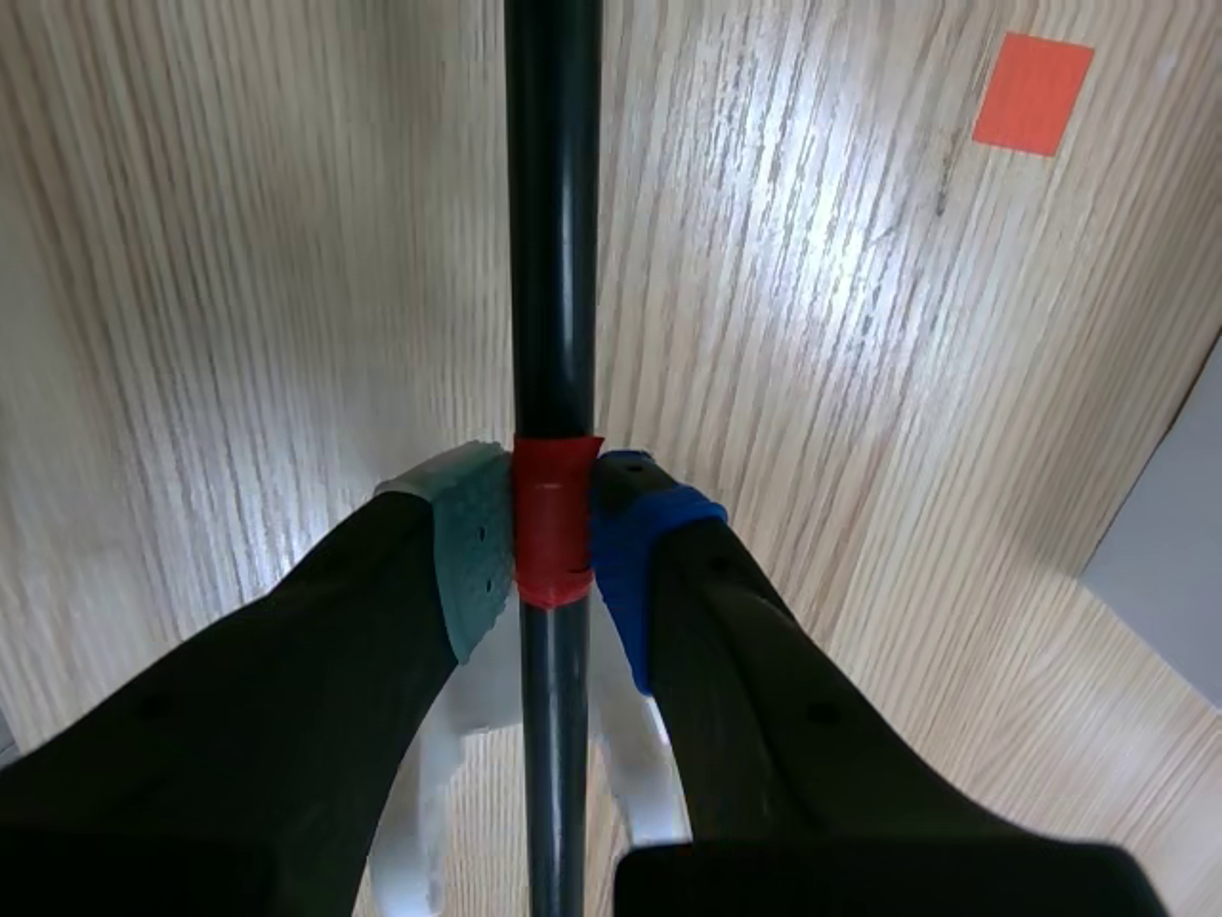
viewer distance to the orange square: 5.4 inches
